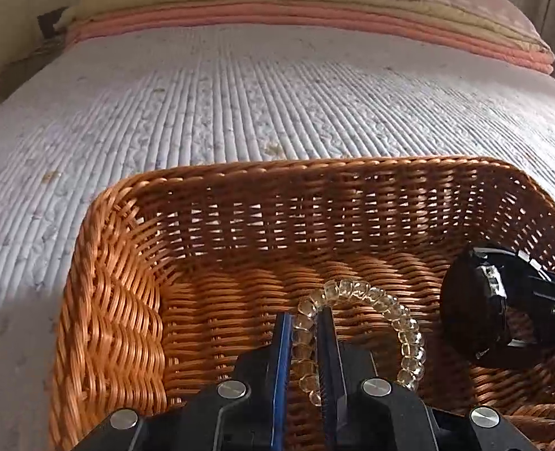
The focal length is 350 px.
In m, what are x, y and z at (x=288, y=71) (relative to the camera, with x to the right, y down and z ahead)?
(0.014, -0.245, 0.517)

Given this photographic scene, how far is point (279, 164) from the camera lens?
0.626 feet

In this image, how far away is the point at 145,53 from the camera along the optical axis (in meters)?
0.596

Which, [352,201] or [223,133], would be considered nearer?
[352,201]

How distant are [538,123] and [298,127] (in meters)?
0.500

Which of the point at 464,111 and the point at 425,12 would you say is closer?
the point at 464,111

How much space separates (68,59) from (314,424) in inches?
32.72

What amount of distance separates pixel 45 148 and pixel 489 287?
421 millimetres

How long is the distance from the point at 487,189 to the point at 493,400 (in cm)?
14.8

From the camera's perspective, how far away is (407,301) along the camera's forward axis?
7.36 inches

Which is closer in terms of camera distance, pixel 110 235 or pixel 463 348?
pixel 463 348

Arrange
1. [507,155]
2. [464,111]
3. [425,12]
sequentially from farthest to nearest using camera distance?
[425,12]
[464,111]
[507,155]

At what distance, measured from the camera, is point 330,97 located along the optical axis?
443mm

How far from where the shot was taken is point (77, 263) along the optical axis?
0.133 m

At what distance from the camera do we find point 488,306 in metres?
0.122

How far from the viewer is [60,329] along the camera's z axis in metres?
0.111

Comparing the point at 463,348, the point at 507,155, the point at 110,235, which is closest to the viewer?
the point at 463,348

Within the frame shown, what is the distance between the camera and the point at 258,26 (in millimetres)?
808

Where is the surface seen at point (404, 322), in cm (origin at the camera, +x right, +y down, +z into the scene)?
(4.8, 3.7, 12.4)

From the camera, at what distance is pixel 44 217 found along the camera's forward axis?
0.245m

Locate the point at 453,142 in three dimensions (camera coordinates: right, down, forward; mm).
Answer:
(212, -103, 377)

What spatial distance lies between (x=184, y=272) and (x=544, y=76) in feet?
4.729

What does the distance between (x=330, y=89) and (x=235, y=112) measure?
0.525 ft
